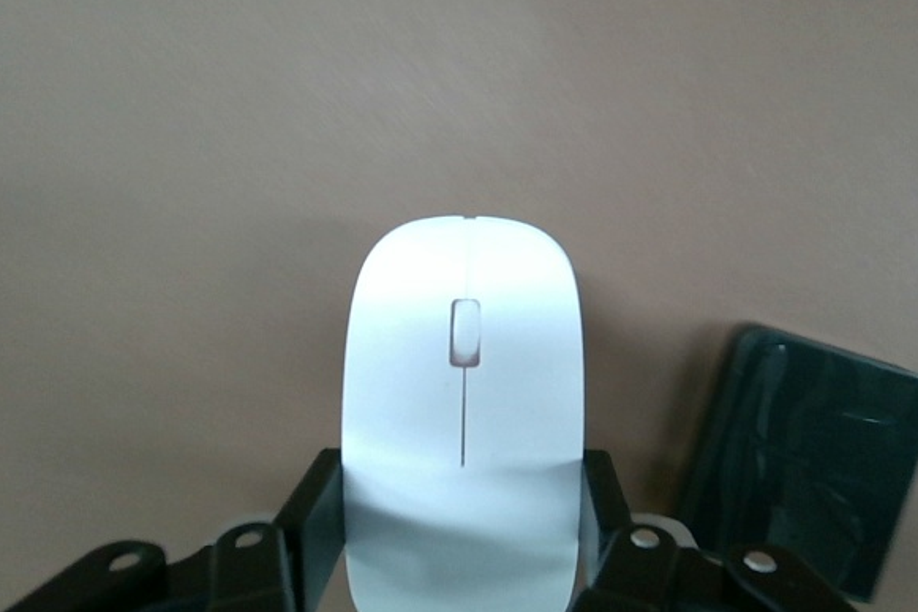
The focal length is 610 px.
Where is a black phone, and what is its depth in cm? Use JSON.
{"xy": [805, 457], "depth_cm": 21.1}
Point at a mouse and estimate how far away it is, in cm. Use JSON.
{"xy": [460, 383], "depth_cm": 14.3}
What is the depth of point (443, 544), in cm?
14.2
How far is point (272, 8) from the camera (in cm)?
22.0
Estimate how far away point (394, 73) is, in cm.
22.1
